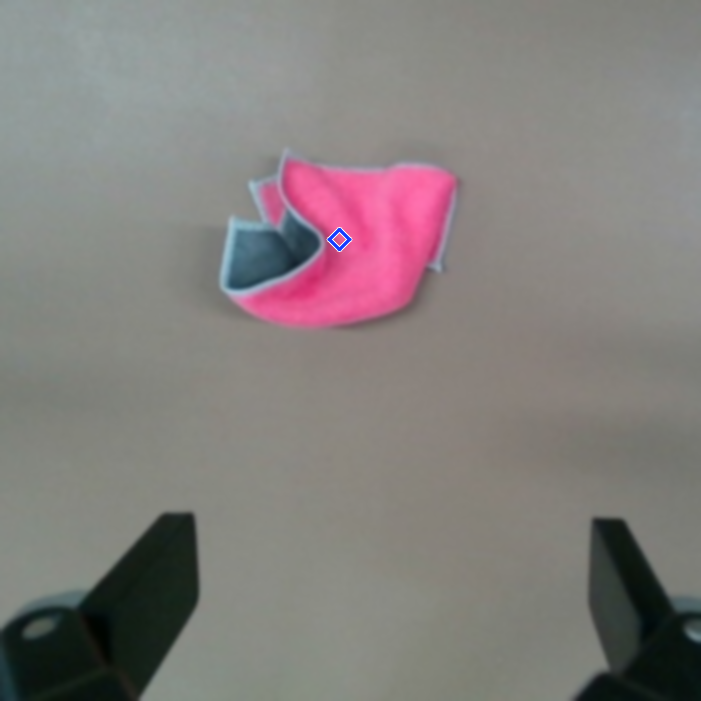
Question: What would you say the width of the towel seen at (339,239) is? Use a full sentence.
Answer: To fit around the towel seen at (339,239), the fingers should spread 17.5 cm.

